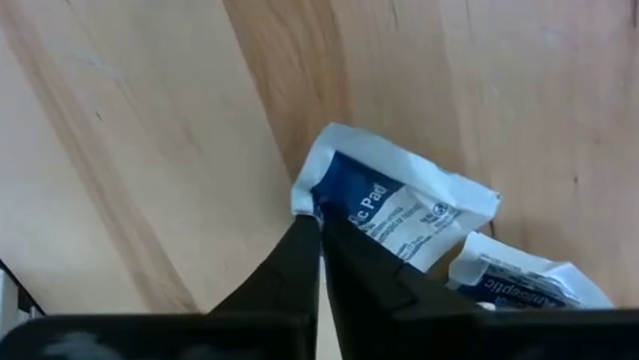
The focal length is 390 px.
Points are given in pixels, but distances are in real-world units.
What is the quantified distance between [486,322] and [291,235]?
2.21 inches

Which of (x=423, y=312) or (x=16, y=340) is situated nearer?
(x=16, y=340)

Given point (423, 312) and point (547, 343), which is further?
point (423, 312)

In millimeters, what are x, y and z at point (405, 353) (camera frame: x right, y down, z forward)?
(12, 23, 55)

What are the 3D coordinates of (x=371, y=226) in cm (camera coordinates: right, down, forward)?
(1.4, 1.3, 11.1)

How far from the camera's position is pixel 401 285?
0.07 metres

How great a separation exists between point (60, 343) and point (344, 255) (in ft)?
0.18

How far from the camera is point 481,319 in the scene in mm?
37

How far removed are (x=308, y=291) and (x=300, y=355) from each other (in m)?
0.03

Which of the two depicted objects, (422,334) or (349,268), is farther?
(349,268)

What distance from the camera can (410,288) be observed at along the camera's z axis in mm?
66

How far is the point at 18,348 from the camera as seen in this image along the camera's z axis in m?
0.03

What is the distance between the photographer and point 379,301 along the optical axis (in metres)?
0.06

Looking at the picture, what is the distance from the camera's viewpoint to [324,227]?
0.10m

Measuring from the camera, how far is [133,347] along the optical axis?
3.4 centimetres

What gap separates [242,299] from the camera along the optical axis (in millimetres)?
61

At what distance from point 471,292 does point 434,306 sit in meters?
0.07
